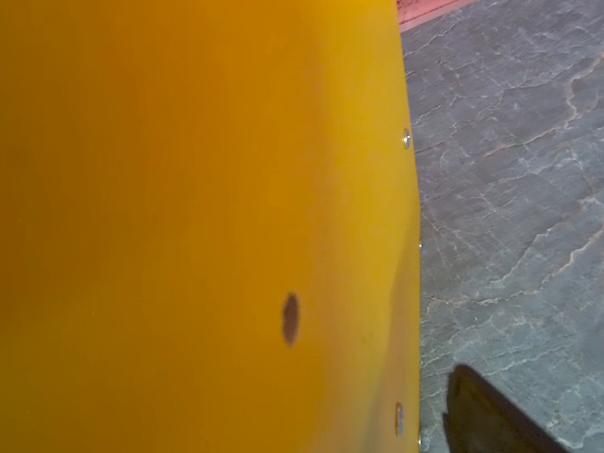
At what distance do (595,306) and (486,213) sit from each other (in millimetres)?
86

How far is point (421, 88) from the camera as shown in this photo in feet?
1.328

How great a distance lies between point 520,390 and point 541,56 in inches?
11.13

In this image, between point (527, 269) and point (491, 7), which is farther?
point (491, 7)

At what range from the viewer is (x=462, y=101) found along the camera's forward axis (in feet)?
1.262

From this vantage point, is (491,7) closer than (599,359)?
No

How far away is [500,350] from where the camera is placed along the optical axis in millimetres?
294

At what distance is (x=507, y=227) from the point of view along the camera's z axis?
325 millimetres

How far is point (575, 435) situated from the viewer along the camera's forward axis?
0.876 ft

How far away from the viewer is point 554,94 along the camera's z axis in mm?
361

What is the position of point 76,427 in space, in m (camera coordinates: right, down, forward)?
(-0.024, 0.020, 0.041)

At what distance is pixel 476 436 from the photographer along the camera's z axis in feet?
0.306

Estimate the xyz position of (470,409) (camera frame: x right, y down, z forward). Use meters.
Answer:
(0.035, 0.036, 0.094)

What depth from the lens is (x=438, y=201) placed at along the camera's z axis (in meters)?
0.349

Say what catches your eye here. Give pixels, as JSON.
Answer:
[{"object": "yellow panel", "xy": [69, 167]}]

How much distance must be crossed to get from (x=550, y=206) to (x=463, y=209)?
5.9 centimetres

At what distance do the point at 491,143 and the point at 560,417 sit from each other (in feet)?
0.647

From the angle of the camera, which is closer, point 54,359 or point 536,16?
point 54,359
